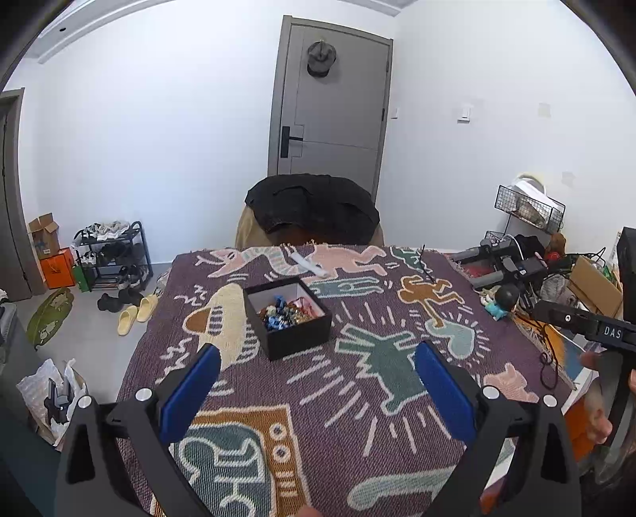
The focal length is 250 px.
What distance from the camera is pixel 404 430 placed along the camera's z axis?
0.251 m

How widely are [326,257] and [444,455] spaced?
1.695 ft

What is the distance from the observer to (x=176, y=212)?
1.602 meters

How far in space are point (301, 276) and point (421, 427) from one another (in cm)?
39.9

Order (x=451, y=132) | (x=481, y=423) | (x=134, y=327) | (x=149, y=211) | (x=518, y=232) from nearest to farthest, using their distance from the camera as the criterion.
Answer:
1. (x=481, y=423)
2. (x=518, y=232)
3. (x=451, y=132)
4. (x=134, y=327)
5. (x=149, y=211)

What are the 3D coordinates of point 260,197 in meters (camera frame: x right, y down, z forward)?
(-0.187, -0.244, 0.759)

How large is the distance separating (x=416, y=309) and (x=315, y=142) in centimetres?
155.8

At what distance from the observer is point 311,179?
85.1 centimetres

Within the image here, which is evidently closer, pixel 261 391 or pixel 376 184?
pixel 261 391

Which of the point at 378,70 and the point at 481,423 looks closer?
the point at 481,423

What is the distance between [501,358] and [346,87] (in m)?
1.895

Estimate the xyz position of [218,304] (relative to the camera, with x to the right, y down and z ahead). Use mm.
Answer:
(-191, 63, 440)

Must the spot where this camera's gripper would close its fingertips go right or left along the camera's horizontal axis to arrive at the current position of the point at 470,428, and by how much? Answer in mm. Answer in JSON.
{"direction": "right", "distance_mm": 51}

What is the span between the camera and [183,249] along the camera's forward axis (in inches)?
69.82

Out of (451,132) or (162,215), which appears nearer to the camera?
(451,132)

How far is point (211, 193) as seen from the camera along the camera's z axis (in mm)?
1621

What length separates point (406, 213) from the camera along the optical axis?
158.4 centimetres

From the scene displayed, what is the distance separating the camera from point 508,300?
1.384 ft

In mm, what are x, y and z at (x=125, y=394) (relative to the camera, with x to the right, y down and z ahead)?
(-248, 157, 210)

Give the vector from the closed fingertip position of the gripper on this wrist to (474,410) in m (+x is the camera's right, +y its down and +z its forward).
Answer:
(0.053, 0.012, -0.071)

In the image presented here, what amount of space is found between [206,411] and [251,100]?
1786 millimetres

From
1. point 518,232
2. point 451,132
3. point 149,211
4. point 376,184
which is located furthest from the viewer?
point 376,184

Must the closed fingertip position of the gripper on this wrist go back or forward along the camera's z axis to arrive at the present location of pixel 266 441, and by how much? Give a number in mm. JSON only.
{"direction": "forward", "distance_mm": 101}

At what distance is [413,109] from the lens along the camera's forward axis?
1298mm

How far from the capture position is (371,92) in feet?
4.896

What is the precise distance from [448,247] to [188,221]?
1803mm

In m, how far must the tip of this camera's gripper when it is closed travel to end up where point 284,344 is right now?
0.224
